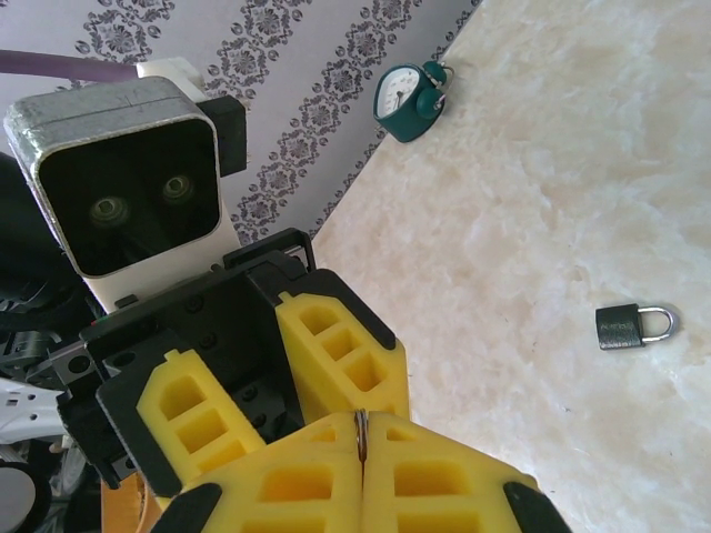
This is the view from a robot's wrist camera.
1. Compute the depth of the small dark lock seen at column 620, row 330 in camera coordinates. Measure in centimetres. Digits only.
31.8
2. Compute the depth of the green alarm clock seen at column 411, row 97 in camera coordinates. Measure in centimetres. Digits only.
53.4
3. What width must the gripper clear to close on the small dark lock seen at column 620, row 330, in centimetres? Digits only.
3.1
